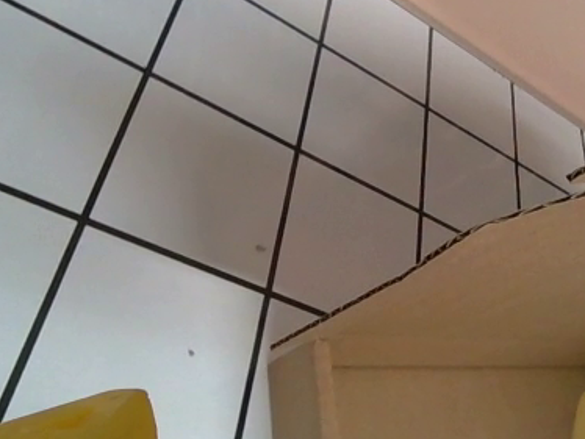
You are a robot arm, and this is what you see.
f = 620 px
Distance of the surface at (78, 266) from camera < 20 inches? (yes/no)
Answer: Yes
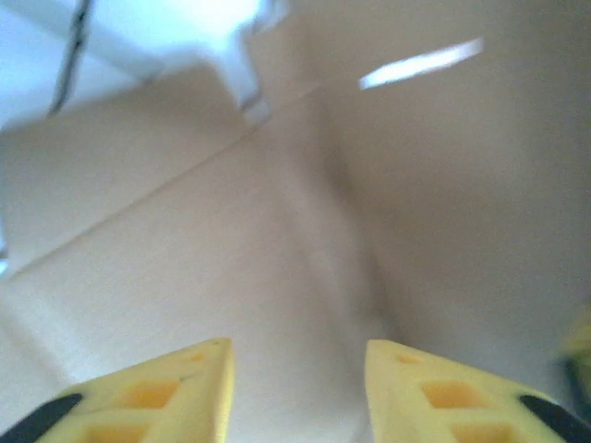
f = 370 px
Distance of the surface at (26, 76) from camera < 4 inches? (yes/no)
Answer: No
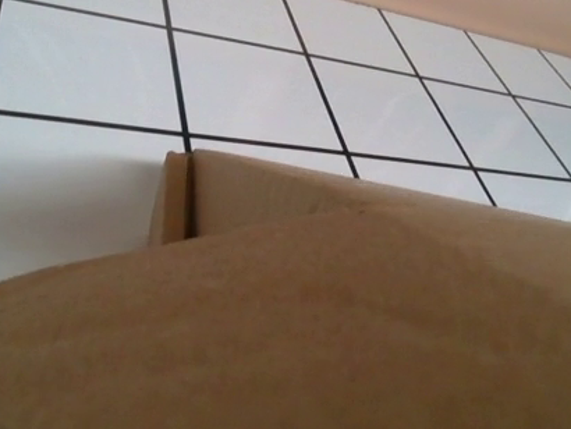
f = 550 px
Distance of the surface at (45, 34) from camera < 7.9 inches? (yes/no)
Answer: No
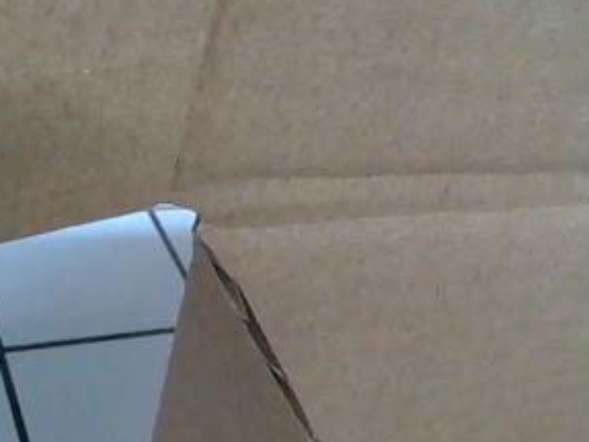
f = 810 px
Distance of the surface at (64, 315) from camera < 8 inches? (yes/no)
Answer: No
